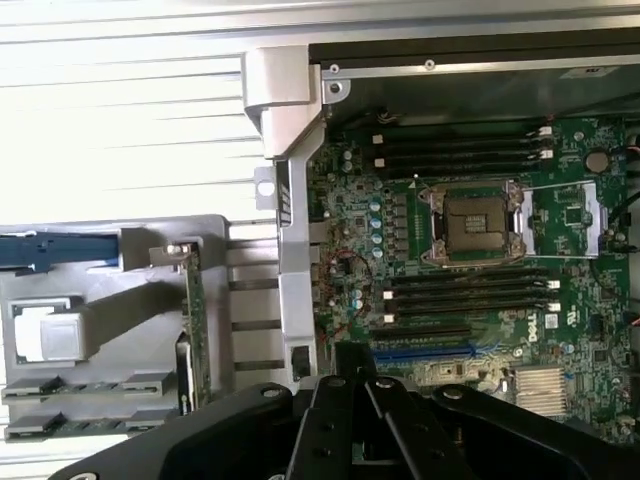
- What depth would a depth sensor at the camera report for the cpu located at column 58, row 335? No need to be exact.
- Around 231 millimetres.
- How far off is the point at column 259, row 312 from whoever took this picture? No need to be exact.
- Around 381 millimetres.
- I want the one farther from the camera, the point at column 205, row 61 or the point at column 605, row 43.
- The point at column 205, row 61.
- Let me know the depth of the point at column 444, row 202. No need to be exact.
- Around 357 millimetres.
- Can you measure the point at column 285, row 25 to the point at column 605, row 43? No need to be exact.
- Around 266 millimetres.
